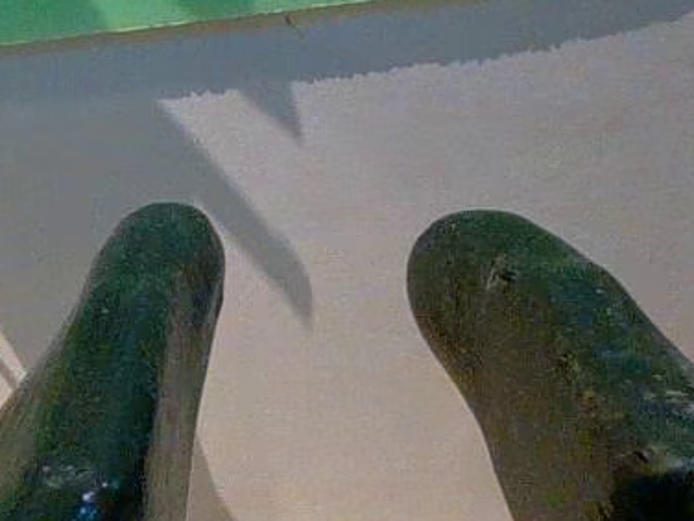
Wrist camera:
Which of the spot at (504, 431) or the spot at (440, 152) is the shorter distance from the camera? the spot at (504, 431)
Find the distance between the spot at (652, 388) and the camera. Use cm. 6.6 cm
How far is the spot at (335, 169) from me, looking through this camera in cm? 31.3 cm
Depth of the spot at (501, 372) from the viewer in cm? 8.3 cm
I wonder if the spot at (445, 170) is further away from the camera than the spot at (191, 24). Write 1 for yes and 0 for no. 1
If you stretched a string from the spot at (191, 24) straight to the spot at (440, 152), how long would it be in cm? 11.3 cm
